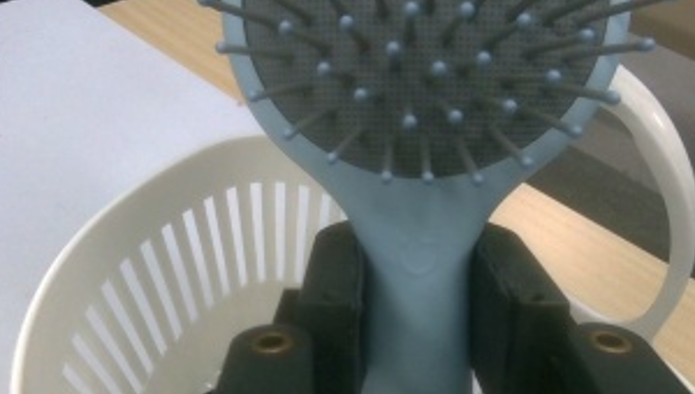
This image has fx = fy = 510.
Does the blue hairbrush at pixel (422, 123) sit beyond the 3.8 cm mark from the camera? yes
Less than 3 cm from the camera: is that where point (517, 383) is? no
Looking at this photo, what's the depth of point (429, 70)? 8.0 cm
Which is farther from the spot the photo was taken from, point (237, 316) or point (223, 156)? point (237, 316)
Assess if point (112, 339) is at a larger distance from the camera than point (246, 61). yes
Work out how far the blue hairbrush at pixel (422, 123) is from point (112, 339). 11.4 cm
